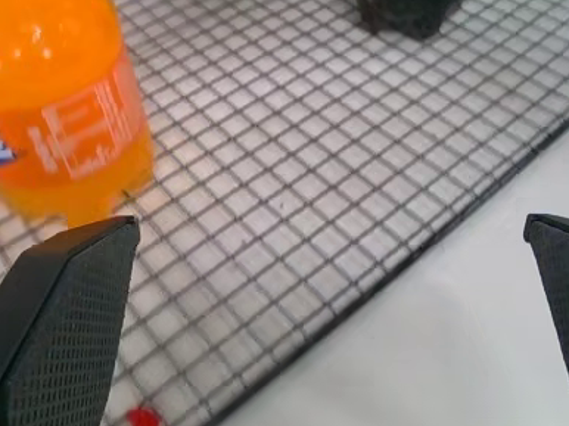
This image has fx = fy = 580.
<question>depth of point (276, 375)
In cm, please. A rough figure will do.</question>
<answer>That's 19 centimeters.</answer>
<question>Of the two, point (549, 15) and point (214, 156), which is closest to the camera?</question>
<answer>Point (214, 156) is in front.</answer>
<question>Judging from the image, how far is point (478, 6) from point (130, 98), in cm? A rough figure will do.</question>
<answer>Around 20 centimeters.</answer>
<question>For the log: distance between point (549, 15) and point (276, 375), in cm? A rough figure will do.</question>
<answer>Around 24 centimeters.</answer>
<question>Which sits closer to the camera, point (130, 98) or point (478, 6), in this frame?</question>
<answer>Pretty sure it's point (130, 98).</answer>
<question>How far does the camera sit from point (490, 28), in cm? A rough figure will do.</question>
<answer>Depth: 29 centimeters.</answer>
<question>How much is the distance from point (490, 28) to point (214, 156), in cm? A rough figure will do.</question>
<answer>The distance is about 16 centimeters.</answer>
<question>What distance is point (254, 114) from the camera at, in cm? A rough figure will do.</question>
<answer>Looks like 26 centimeters.</answer>
